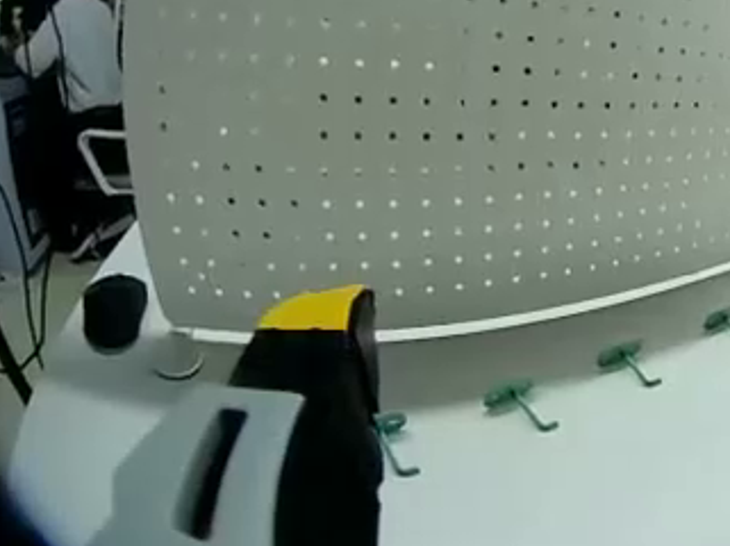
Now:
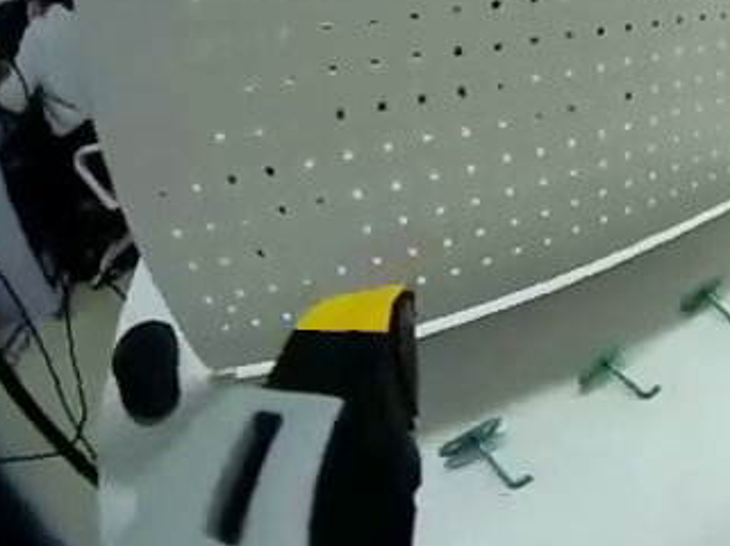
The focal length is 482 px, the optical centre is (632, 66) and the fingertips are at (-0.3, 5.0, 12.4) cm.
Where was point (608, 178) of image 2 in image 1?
[551, 238]
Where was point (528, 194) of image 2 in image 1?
[476, 237]
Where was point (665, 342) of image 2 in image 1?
[575, 388]
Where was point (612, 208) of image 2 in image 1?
[553, 265]
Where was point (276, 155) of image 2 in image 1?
[265, 157]
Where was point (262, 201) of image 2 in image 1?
[247, 191]
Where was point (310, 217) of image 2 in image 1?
[283, 214]
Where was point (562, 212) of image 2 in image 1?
[505, 260]
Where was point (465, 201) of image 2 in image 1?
[417, 231]
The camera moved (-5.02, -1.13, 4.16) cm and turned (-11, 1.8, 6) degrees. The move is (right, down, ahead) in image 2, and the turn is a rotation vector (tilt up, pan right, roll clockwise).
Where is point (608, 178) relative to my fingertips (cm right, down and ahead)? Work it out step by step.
In image 1: (551, 238)
Lens distortion: small
Without the rotation = (551, 238) rotated by (11, -1.8, -6) degrees = (553, 148)
Parallax in x = 553 - 608 = -55 px
Pixels from centre = 553 - 632 = -79 px
Depth = (focal length * move right - pixels from centre * move ahead) / parallax = (482 * (-5.02) - (-79) * 4.16) / (-55) = (-2419.64 - (-328.64)) / (-55) = -2091 / (-55) = 38.0 cm
Right of the camera ~ -2.0 cm
Down from the camera ~ 9.0 cm
Offset = (right, down, depth) - fingertips = (-2.0, 9.0, 38.0) - (-0.3, 5.0, 12.4) = (-1.7, 4.0, 25.6) cm
If I closed now, would that point be between the fingertips? no
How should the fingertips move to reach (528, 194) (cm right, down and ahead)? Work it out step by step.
In image 1: (476, 237)
Lens distortion: too large to triangulate
Estimated depth ~ 32.8 cm
Right of the camera ~ -7.4 cm
Down from the camera ~ 9.1 cm
Offset = (right, down, depth) - fingertips = (-7.4, 9.1, 32.8) - (-0.3, 5.0, 12.4) = (-7.1, 4.1, 20.4) cm
If I closed now, would that point be between the fingertips? no
